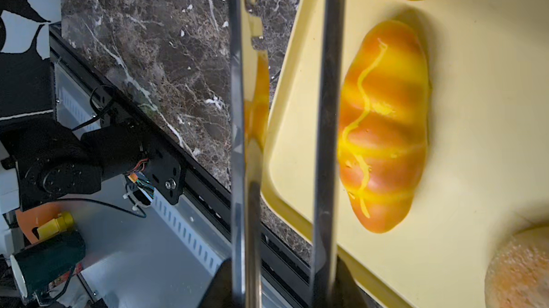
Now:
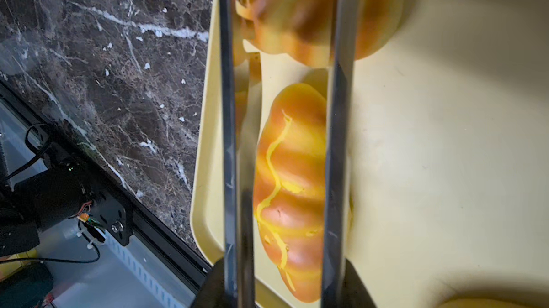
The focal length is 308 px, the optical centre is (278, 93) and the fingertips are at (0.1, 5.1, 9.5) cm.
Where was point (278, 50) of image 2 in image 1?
out of view
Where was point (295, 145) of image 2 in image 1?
[388, 70]
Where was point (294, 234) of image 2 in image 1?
[378, 155]
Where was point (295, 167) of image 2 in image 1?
[386, 91]
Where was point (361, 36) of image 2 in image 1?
out of view
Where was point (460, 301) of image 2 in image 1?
[536, 229]
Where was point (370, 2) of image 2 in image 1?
out of view
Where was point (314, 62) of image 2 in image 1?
out of view
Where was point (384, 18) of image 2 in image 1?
out of view
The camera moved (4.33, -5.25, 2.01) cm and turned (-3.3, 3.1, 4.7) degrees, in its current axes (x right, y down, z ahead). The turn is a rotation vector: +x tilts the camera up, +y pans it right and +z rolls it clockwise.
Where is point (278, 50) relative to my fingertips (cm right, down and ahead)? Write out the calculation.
In image 1: out of view, so can't triangulate
Estimated depth ≈ 13.6 cm
Right of the camera = (x - centre x) · depth / focal length = (278 - 278) · 13.6 / 308 = 0.0 cm
Down from the camera = (y - centre y) · depth / focal length = (50 - 93) · 13.6 / 308 = -1.9 cm
From the fingertips = (right, down, depth) - fingertips = (0.0, -1.9, 13.6) - (0.1, 5.1, 9.5) = (-0.1, -7.0, 4.1) cm
If I closed now, would that point be between the fingertips? no
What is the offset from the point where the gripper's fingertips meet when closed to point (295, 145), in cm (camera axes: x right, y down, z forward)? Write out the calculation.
In image 1: (388, 70)
Lens distortion: small
Corrected for the turn = (388, 70) rotated by (3.3, -3.1, -4.7) degrees = (367, 44)
Shift in y = 44 - 145 = -101 px
Pixels from centre = 44 - 93 = -49 px
Depth = (focal length · move down - pixels from centre · move ahead) / shift = (308 · (-5.25) - (-49) · 2.01) / (-101) = (-1617 - (-98.49)) / (-101) = -1518.51 / (-101) = 15.0 cm
Right of the camera = (x - centre x) · depth / focal length = (295 - 278) · 15.0 / 308 = 0.8 cm
Down from the camera = (y - centre y) · depth / focal length = (145 - 93) · 15.0 / 308 = 2.5 cm
From the fingertips = (right, down, depth) - fingertips = (0.8, 2.5, 15.0) - (0.1, 5.1, 9.5) = (0.7, -2.6, 5.5) cm
If I closed now, would that point be between the fingertips? no
